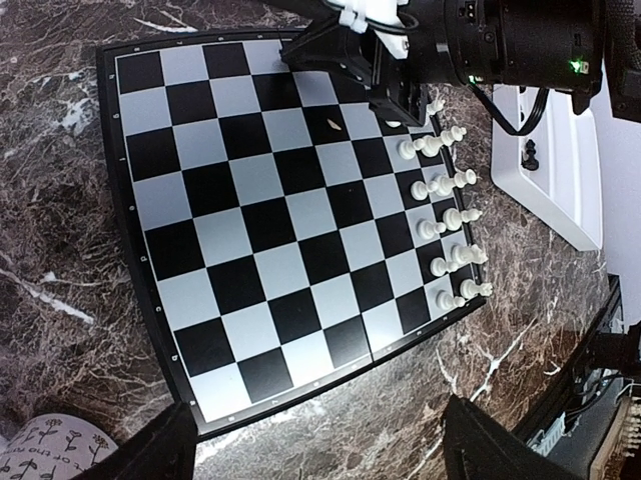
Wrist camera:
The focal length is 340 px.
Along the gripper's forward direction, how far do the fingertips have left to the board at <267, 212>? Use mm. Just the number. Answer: 150
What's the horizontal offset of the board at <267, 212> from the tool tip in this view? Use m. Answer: left 0.032
